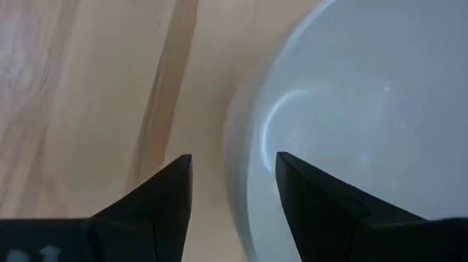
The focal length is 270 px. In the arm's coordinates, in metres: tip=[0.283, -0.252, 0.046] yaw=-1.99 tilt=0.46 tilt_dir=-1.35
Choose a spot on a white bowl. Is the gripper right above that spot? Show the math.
White bowl: pixel (359, 102)
Where the gripper would land: (194, 145)
Offset right in the picture ≈ 0.090 m
Offset up in the picture ≈ 0.025 m
Picture right, in the arm's axes = (cos(yaw), sin(yaw)) = (cos(-1.99), sin(-1.99)) = (-0.407, -0.913)
Picture up, in the arm's axes = (-sin(yaw), cos(yaw)) = (0.913, -0.407)
Move = offset right × picture right + offset up × picture up = 0.090 × (-0.407, -0.913) + 0.025 × (0.913, -0.407) = (-0.014, -0.092) m
Target = tip + move = (0.283, -0.252) + (-0.014, -0.092) = (0.269, -0.344) m
Distance to move = √((-0.014)² + (-0.092)²) = 0.093 m
Lined up (within 0.02 m)? 0.093 ≥ 0.02, so no
